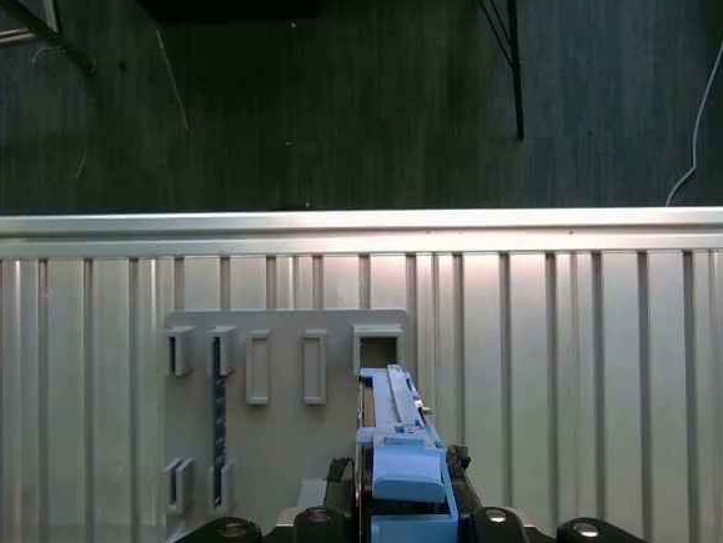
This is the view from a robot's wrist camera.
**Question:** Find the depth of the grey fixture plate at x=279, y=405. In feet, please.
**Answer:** 1.3 ft

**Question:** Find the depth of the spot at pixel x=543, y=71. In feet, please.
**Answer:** 4.1 ft

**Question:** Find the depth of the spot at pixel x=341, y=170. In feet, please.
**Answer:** 4.1 ft

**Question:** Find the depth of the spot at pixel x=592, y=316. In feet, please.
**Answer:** 1.4 ft

